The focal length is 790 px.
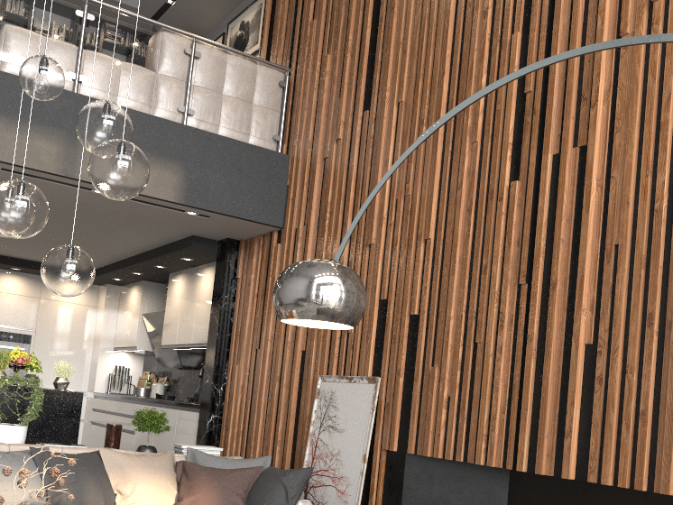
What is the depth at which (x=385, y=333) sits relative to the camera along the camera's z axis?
5.01 m

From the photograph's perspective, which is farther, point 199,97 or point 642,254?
point 199,97

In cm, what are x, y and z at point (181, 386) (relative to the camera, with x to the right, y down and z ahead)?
(-179, 154, 898)

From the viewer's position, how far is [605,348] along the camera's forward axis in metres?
3.59

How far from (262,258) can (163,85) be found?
61.8 inches

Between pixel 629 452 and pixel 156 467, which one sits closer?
pixel 629 452

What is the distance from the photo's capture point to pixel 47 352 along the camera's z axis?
9.85 m

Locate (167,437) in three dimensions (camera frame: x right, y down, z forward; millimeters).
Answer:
(-1650, 1798, 7504)

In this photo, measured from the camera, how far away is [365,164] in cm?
560

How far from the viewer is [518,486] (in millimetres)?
4427

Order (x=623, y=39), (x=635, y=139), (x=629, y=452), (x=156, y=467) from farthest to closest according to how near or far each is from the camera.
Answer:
(x=156, y=467) → (x=635, y=139) → (x=629, y=452) → (x=623, y=39)

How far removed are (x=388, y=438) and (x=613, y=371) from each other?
5.53 ft

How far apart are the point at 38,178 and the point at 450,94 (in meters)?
2.95

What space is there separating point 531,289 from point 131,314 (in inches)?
262

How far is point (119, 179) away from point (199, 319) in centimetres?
482

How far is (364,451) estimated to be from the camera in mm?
4844

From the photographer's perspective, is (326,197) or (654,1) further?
(326,197)

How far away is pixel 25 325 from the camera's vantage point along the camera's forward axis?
32.0 ft

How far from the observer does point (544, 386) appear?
12.5 ft

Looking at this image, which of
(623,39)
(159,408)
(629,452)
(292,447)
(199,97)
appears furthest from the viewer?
(159,408)

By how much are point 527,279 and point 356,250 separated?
1.64 m

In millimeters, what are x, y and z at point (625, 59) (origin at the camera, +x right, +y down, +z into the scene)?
(1348, -891, 3867)

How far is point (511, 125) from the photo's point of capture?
443cm
